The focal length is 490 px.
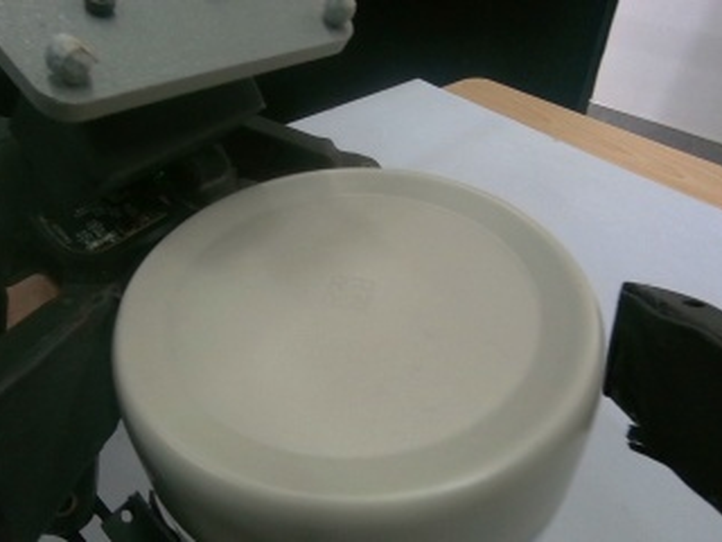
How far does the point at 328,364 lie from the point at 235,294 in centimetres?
2.1

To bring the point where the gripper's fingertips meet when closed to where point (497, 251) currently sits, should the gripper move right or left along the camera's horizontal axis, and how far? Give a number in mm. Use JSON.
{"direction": "right", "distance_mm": 26}

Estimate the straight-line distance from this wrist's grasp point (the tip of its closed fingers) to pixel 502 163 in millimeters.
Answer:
377

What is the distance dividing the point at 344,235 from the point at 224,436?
0.045 metres

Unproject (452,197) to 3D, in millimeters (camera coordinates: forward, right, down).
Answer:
(105, 19, -15)

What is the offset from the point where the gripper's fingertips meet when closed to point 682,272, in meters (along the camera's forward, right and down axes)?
(0.227, 0.211, -0.006)

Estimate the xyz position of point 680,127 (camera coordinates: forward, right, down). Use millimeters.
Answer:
(1756, 1080, -488)

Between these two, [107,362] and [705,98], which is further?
[705,98]

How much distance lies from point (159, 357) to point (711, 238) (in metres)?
0.405

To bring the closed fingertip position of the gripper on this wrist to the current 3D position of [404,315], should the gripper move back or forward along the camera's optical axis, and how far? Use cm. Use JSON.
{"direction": "back", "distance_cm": 2.9}

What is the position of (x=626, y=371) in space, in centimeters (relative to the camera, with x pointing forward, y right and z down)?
(8.7, 4.5, 1.7)

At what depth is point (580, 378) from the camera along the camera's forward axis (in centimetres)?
7.3

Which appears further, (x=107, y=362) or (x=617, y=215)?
(x=617, y=215)

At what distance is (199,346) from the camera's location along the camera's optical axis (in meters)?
0.076

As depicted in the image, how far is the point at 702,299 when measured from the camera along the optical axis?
0.321m

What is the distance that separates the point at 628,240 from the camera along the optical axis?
1.205ft

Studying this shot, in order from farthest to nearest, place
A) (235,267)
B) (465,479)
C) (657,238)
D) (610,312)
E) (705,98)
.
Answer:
(705,98)
(657,238)
(610,312)
(235,267)
(465,479)

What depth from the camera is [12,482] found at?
0.191 feet

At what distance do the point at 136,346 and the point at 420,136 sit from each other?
45.2 cm

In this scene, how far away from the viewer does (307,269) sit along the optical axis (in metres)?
0.090

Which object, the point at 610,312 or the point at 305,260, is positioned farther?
the point at 610,312

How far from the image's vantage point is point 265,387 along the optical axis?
0.235 ft

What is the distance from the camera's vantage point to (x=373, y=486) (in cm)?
6.1

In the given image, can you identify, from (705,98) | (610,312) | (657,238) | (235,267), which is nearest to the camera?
(235,267)

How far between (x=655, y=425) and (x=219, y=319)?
74 millimetres

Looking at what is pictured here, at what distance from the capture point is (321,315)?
0.083 metres

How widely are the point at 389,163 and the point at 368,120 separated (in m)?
0.090
